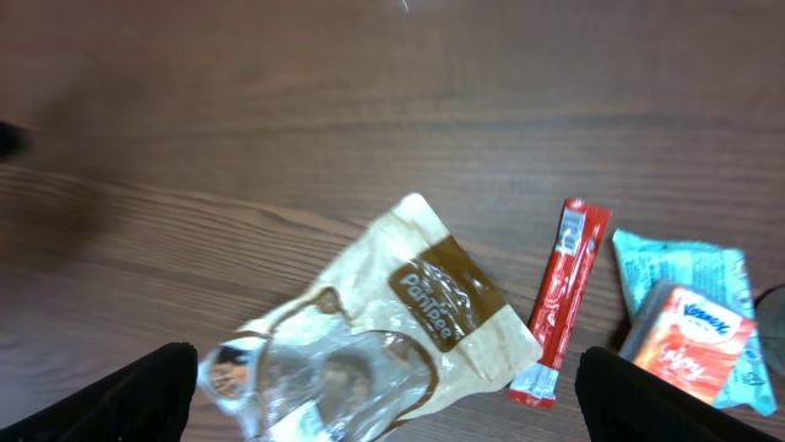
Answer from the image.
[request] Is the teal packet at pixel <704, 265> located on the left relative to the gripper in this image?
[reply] nope
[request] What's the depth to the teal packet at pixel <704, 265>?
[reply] 10.2 in
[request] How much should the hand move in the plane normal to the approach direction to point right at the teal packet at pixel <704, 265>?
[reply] 8.1 in to the right; 2.5 in down
